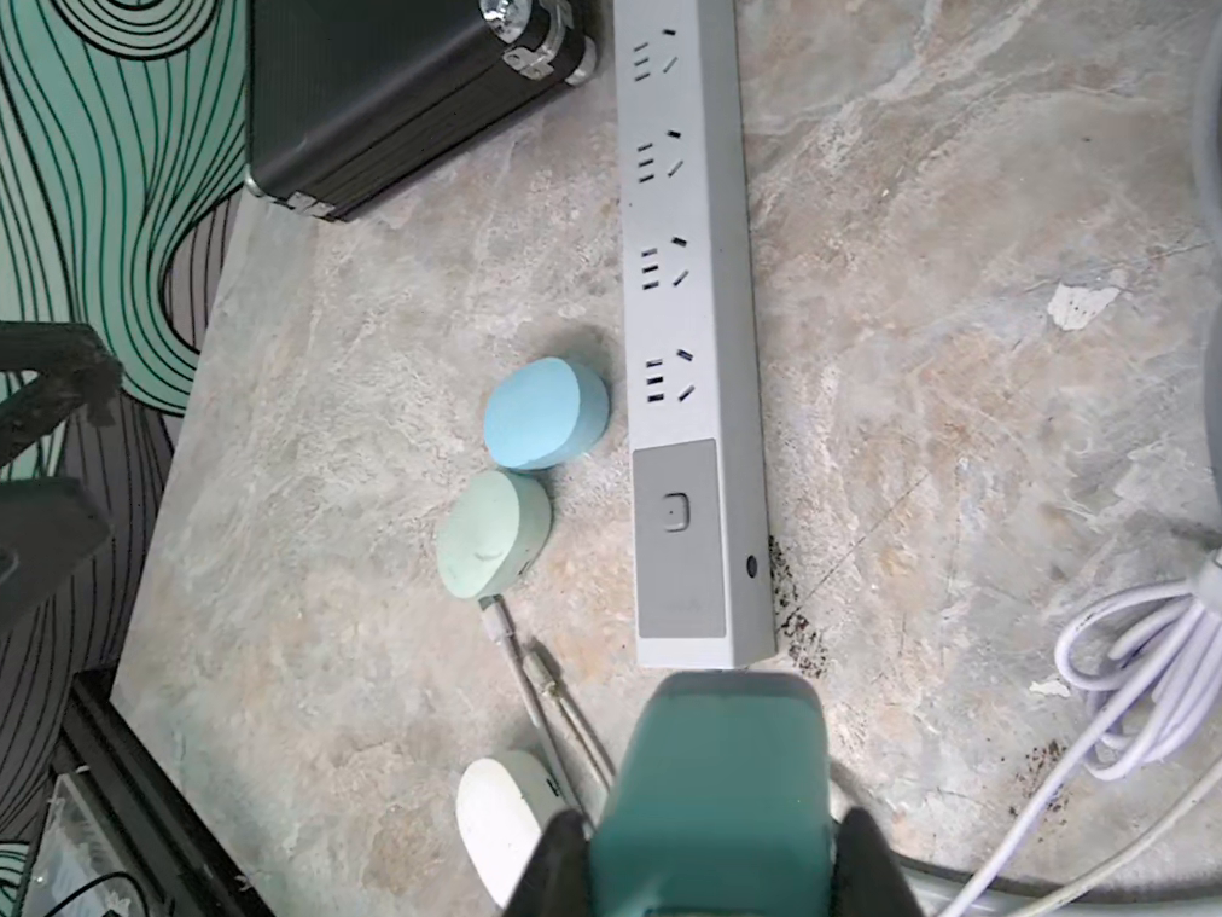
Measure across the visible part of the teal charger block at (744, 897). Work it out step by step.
Actual size ≈ 2.2 cm
Edge pixels: (593, 897), (828, 897)
Size in the image = 828 - 593 = 235 px
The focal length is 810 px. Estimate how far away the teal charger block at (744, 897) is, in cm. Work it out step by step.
Distance from the camera = focal length * actual size / size in the image = 810 * 2.2 / 235 = 7.6 cm
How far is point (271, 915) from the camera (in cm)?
45.2
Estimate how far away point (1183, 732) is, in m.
0.231
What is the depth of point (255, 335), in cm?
53.6
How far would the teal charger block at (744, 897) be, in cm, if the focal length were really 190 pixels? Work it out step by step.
Distance from the camera = focal length * actual size / size in the image = 190 * 2.2 / 235 = 1.8 cm
